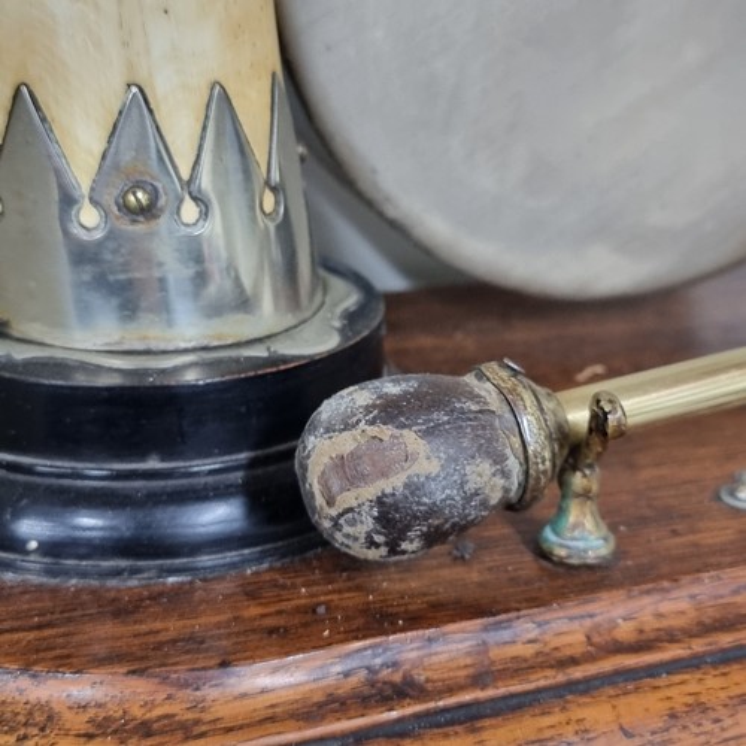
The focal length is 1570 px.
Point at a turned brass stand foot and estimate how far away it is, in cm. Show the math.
Position in the image: (582, 493)
Edges: (569, 563), (606, 393)
Size in the image = sqrt((606 - 569)**2 + (563 - 393)**2) = 174 px
True size ~ 3.8 cm
Distance from the camera = focal length * true size / size in the image = 1570 * 3.8 / 174 = 34.3 cm
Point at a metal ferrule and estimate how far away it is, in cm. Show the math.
Position in the image: (533, 427)
Edges: (512, 363), (548, 485)
Size in the image = sqrt((548 - 512)**2 + (485 - 363)**2) = 127 px
True size ~ 2.6 cm
Distance from the camera = focal length * true size / size in the image = 1570 * 2.6 / 127 = 32.1 cm
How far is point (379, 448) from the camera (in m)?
0.31
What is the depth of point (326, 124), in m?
0.40
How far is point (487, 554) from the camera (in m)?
0.34
